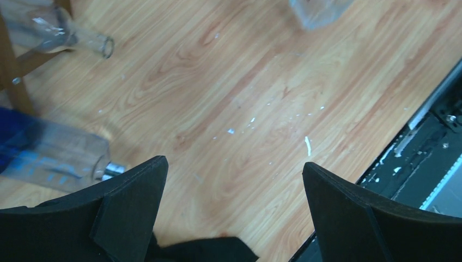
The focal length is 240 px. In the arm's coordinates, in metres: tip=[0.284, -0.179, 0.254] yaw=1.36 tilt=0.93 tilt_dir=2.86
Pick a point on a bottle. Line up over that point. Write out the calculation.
Bottle: pixel (43, 30)
Where the gripper would land: (220, 152)
Error right in the picture ~ -0.220 m
Error up in the picture ~ 0.144 m
Picture right, in the arm's axes = (cos(yaw), sin(yaw)) = (cos(1.36), sin(1.36)) = (0.209, 0.978)
Picture up, in the arm's axes = (-sin(yaw), cos(yaw)) = (-0.978, 0.209)
Move = error right * picture right + error up * picture up = -0.220 * (0.209, 0.978) + 0.144 * (-0.978, 0.209) = (-0.187, -0.185) m
New position = tip + move = (0.284, -0.179) + (-0.187, -0.185) = (0.097, -0.364) m
Length of the move = sqrt((-0.187)**2 + (-0.185)**2) = 0.263 m
Lined up before the move (within 0.02 m)? 0.263 >= 0.02, so no
